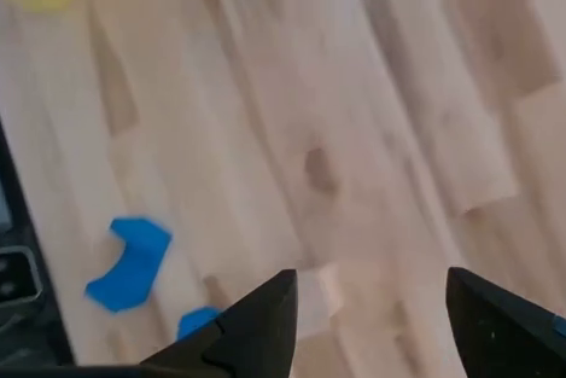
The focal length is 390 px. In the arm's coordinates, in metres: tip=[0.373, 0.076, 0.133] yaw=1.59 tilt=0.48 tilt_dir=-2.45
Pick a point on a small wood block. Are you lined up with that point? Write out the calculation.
Small wood block: at (324, 292)
Going straight down, the gripper lands at: (428, 249)
Gap right in the picture ≈ -0.056 m
Gap up in the picture ≈ -0.025 m
Picture right, in the arm's axes = (cos(yaw), sin(yaw)) = (cos(1.59), sin(1.59)) = (-0.019, 1.000)
Picture up, in the arm's axes = (-sin(yaw), cos(yaw)) = (-1.000, -0.019)
Move = gap right × picture right + gap up × picture up = -0.056 × (-0.019, 1.000) + (-0.025) × (-1.000, -0.019) = (0.026, -0.056) m
New position = tip + move = (0.373, 0.076) + (0.026, -0.056) = (0.399, 0.020) m
Distance to move = √(0.026² + (-0.056)²) = 0.062 m
Lined up (within 0.02 m)? 0.062 ≥ 0.02, so no
